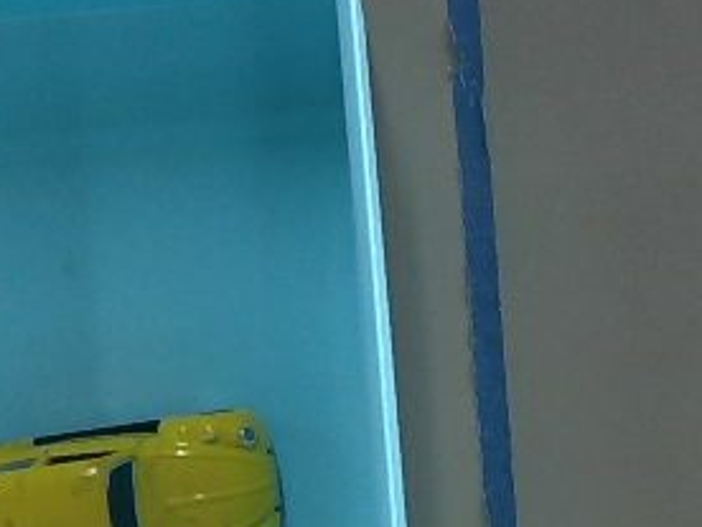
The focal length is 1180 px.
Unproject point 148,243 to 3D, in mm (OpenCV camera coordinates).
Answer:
(-63, -6, 384)

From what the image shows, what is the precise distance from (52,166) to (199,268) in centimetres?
5.7

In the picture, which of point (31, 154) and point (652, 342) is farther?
point (31, 154)

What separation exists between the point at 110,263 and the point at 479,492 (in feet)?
0.451

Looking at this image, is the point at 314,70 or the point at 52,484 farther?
the point at 314,70

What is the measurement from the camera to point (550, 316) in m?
0.367

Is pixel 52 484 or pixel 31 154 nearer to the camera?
pixel 52 484

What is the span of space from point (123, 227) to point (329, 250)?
66 millimetres

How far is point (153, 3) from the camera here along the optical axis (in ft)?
1.260

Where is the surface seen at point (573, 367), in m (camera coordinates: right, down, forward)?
(0.070, 0.033, 0.365)

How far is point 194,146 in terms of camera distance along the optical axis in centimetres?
38.2

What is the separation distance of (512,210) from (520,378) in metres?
0.053

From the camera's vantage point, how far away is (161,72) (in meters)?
0.384

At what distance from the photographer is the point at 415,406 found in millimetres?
372

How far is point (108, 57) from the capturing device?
38.7cm

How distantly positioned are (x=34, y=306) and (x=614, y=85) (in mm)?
196

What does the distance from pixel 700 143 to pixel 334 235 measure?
0.391ft

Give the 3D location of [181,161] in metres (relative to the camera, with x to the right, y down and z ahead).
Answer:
(-0.053, -0.032, 0.383)

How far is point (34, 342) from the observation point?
1.274 ft

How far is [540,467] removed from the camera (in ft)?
1.200

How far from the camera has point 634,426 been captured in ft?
1.187
